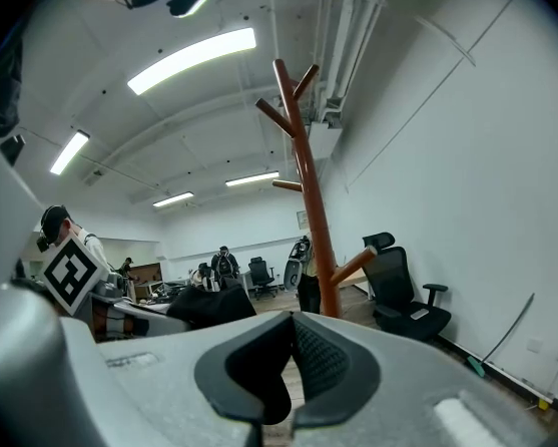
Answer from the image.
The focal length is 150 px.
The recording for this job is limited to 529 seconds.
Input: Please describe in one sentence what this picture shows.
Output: The picture shows a wide-angle view of a white-walled indoor workspace, with dark gripper fingers over a pale surface, a reddish-brown post with angled pegs, black office chairs and people in the background.
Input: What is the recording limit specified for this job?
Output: The recording limit is 529 seconds.
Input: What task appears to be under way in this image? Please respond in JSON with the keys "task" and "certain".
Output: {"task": "unclear; the gripper is above a pale surface near a branched post, with no object clearly held", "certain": false}
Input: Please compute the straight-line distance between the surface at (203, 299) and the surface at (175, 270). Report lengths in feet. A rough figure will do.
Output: approx. 19 ft
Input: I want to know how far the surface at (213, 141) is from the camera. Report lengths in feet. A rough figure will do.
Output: approx. 9 ft
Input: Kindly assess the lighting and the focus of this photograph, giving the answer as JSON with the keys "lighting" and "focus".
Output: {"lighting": "bright overhead strip lights", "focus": "the middle of the scene is fairly clear, while the edges are blurred"}
